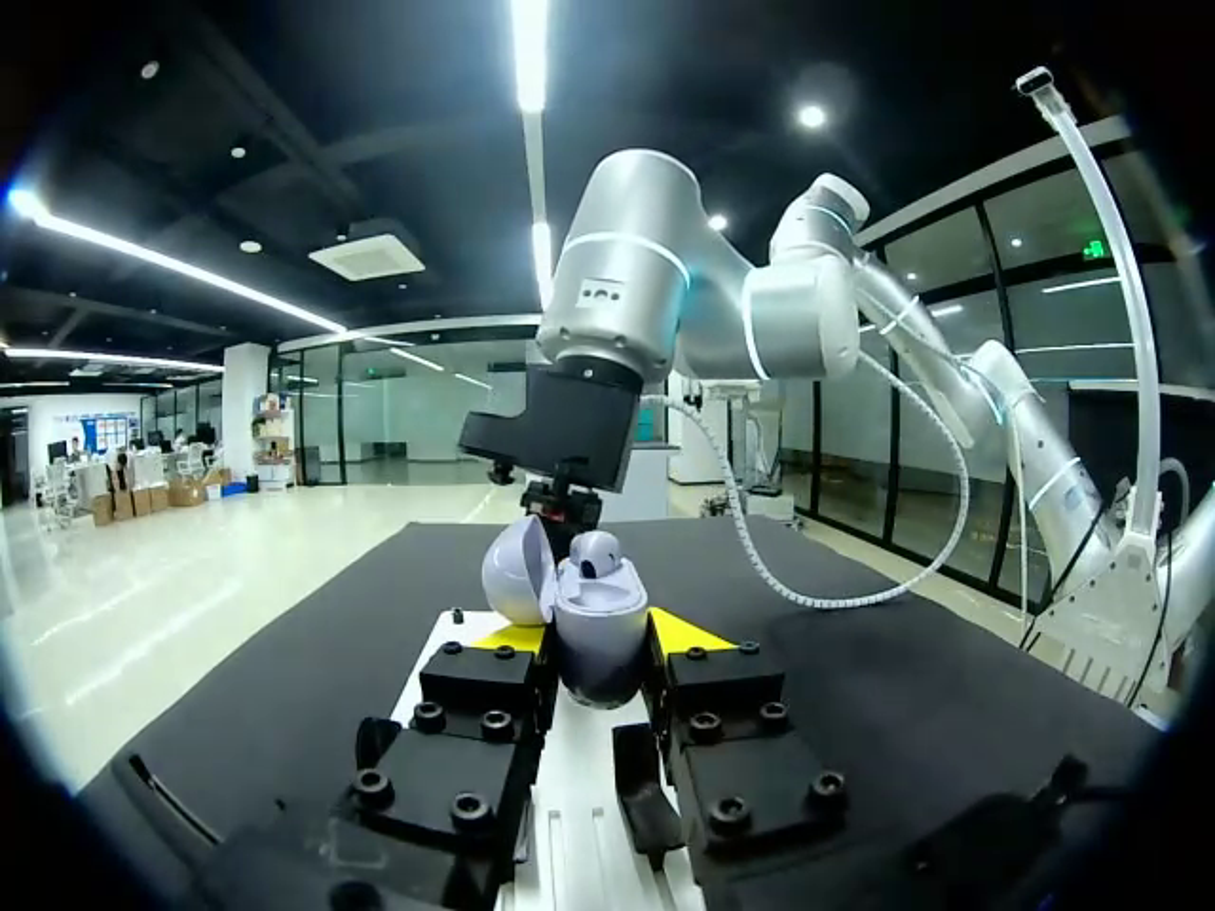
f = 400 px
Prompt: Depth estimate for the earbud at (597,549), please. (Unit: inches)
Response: 5 inches

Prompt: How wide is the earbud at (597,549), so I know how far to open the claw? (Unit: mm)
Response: 16 millimetres

